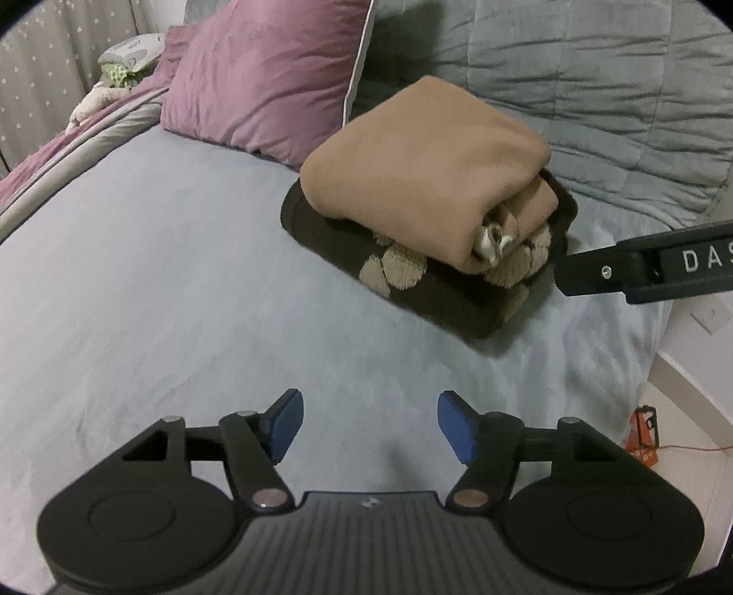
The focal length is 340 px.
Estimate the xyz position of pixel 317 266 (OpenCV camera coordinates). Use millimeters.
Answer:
(-55, -51, 351)

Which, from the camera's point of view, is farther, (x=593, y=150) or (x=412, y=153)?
(x=593, y=150)

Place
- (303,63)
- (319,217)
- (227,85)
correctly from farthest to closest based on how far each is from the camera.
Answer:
1. (227,85)
2. (303,63)
3. (319,217)

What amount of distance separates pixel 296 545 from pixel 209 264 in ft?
1.23

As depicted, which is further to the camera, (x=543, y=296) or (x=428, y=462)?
(x=543, y=296)

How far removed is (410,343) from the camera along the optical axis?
11.68 inches

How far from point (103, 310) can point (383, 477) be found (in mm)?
380

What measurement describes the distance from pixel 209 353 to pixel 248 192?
25.0 centimetres

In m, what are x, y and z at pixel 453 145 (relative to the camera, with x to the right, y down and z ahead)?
(0.066, -0.135, 0.241)

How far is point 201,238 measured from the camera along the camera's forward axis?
0.39m

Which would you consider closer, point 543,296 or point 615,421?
point 615,421

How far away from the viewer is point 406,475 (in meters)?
0.23

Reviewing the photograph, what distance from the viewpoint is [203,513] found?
0.05m

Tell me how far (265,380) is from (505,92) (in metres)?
0.50

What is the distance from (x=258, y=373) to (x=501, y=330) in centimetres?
22.3

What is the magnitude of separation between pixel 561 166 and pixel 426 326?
30.6 cm

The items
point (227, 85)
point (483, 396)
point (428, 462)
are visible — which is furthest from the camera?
point (227, 85)

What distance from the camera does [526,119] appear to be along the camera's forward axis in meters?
0.40

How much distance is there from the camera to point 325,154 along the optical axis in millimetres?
264

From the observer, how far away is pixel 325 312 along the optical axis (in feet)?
1.04

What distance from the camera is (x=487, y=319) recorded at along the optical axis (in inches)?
9.84

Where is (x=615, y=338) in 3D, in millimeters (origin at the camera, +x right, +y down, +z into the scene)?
(249, 24, 281)

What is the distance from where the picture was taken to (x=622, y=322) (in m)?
0.29
